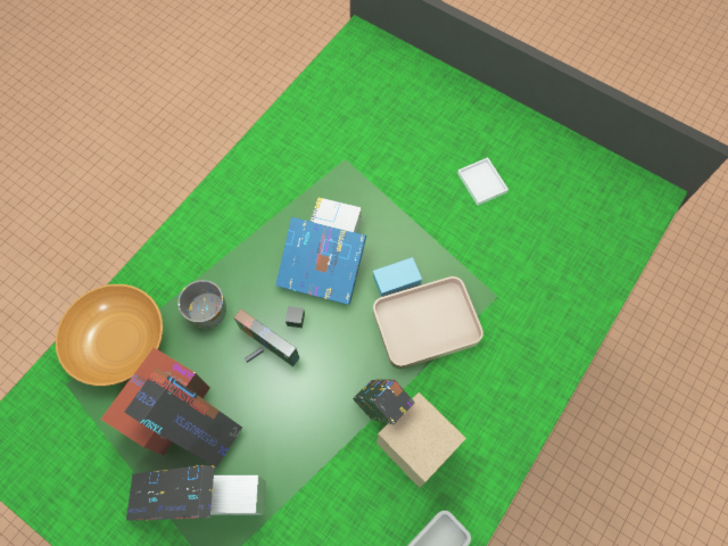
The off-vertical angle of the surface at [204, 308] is 90°.
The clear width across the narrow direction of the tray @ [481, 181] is 0.06 meters.
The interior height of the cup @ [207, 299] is 0.04 meters.
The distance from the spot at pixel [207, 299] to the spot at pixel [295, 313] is 0.16 meters.
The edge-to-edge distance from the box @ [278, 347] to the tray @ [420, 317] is 0.14 meters.
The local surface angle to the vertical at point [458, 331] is 90°.
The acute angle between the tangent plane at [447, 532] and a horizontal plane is 0°.
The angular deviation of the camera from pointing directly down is 23°.
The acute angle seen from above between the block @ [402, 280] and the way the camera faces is 70°.
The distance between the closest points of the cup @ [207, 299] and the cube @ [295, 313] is 0.10 meters.
